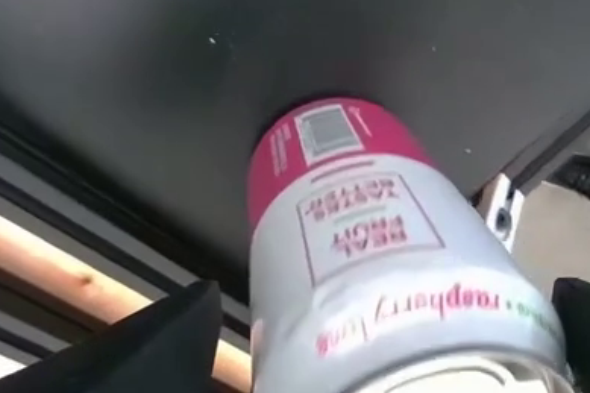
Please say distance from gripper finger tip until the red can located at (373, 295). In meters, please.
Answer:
My estimate: 0.024 meters.
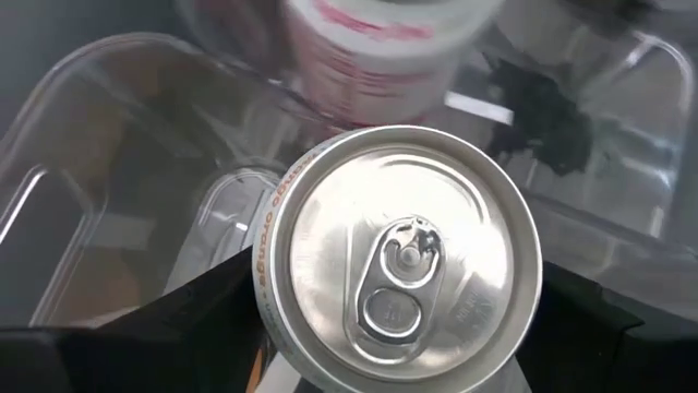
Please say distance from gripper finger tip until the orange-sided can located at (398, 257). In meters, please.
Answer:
My estimate: 0.040 meters.
